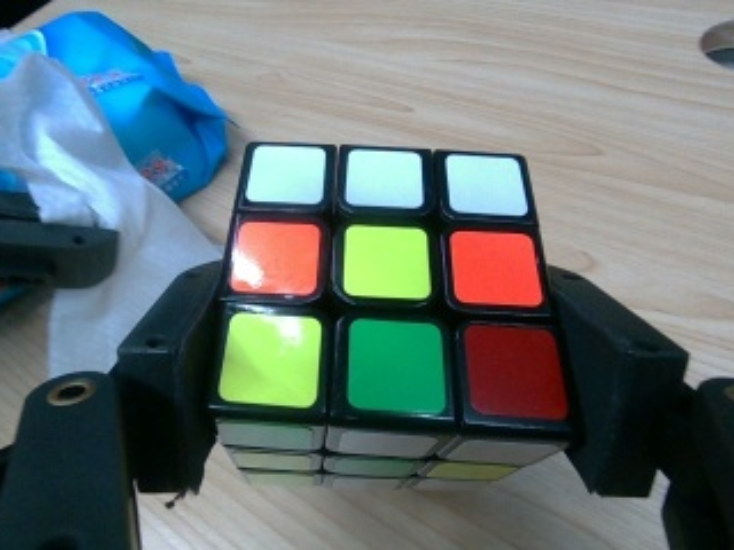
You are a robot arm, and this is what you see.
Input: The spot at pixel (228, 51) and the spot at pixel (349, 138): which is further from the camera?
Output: The spot at pixel (228, 51).
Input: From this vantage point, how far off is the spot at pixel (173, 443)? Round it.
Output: Roughly 6 cm.
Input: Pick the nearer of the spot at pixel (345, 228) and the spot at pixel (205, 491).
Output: The spot at pixel (345, 228).
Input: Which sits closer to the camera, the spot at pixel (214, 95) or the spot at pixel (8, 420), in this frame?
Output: The spot at pixel (8, 420).
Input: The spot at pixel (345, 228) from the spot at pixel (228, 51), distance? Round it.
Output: Roughly 32 cm.
